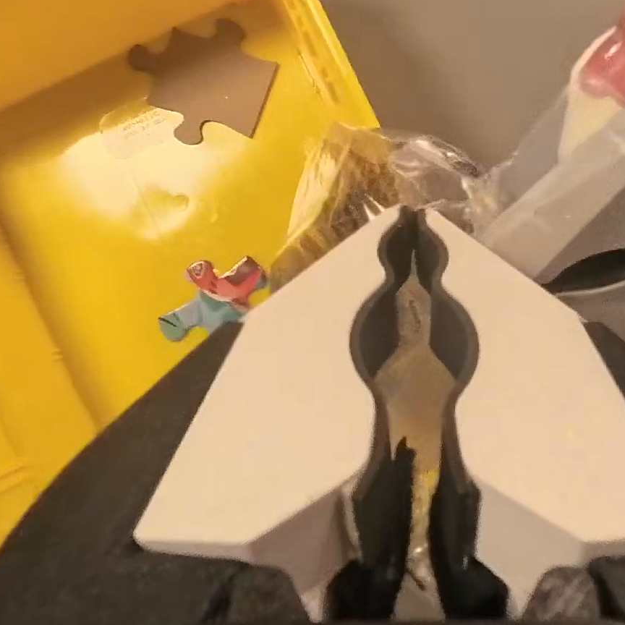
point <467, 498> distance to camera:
0.074 m
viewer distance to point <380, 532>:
0.227 m
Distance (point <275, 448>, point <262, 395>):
0.010 m
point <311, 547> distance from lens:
0.070 m
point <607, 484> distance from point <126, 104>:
0.321 m
